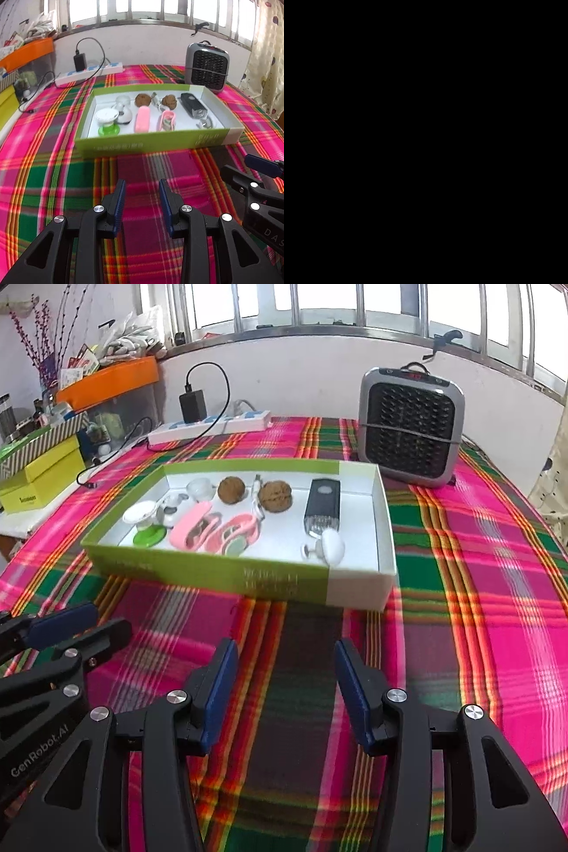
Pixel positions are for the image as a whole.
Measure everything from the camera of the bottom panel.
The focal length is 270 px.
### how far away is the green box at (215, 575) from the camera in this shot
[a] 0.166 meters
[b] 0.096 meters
a

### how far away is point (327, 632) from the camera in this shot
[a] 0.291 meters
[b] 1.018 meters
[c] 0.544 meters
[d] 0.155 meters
d

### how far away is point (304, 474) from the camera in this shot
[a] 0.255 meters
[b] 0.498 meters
a

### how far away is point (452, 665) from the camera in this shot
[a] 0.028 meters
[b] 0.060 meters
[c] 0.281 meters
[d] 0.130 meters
d

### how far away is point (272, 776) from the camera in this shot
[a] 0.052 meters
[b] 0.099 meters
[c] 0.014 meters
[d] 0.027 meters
b

